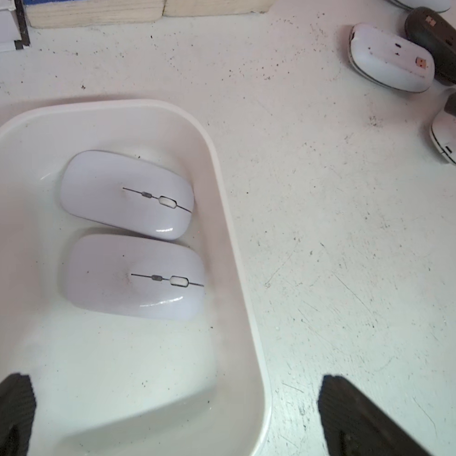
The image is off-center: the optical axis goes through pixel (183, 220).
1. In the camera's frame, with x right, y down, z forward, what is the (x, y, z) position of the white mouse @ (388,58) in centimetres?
[22.5, -16.8, 34.3]
